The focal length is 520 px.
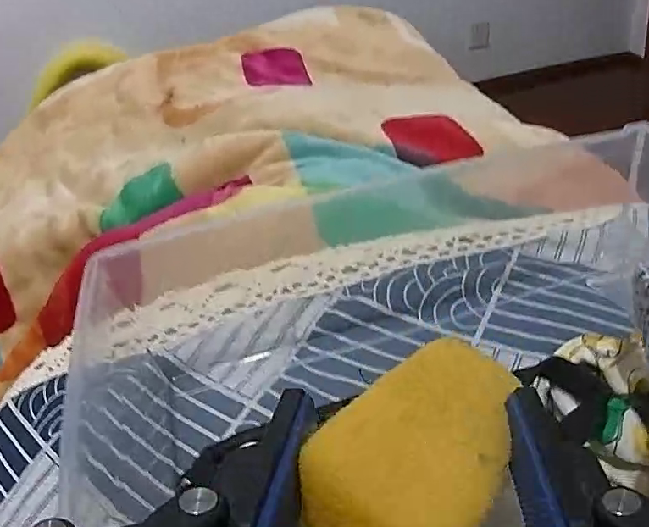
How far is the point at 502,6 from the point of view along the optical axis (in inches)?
62.34

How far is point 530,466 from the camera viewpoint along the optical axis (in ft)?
0.272

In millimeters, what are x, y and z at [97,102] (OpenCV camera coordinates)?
(-304, -207, 618)

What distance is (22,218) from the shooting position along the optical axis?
1.684 feet

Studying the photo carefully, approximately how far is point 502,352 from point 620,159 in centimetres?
10.9

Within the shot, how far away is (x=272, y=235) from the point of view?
0.224 metres

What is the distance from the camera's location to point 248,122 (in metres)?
0.530

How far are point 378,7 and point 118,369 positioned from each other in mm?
1529

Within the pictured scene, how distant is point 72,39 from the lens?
3.878ft

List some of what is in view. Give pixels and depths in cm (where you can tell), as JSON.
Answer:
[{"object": "yellow sponge", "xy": [403, 469], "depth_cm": 9.1}, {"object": "clear plastic bin", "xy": [208, 266]}]

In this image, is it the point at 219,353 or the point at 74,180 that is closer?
the point at 219,353

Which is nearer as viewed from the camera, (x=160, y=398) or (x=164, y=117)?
(x=160, y=398)

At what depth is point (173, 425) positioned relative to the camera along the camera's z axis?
210 mm

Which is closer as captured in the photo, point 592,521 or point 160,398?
point 592,521

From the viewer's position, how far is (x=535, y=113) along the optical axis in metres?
1.655

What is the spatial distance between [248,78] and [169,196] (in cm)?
24.1

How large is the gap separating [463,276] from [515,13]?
1740 mm

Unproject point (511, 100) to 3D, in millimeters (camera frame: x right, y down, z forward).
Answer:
(662, -600, 1742)
